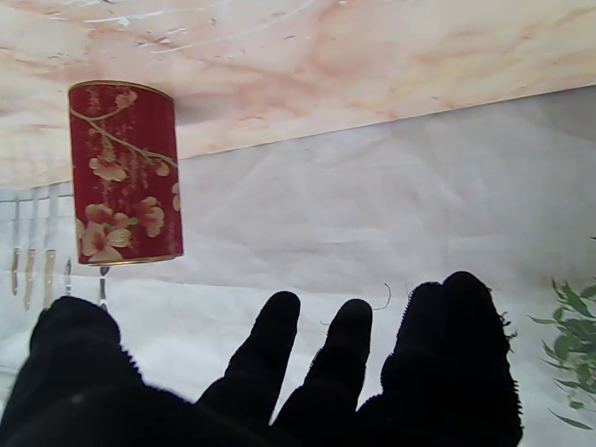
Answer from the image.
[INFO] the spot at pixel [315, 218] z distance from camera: 52.0 cm.
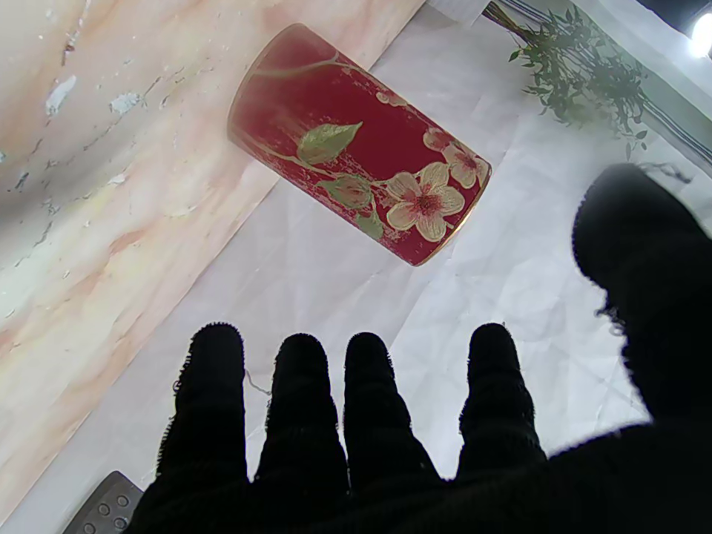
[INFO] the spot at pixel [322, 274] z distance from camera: 52.6 cm.
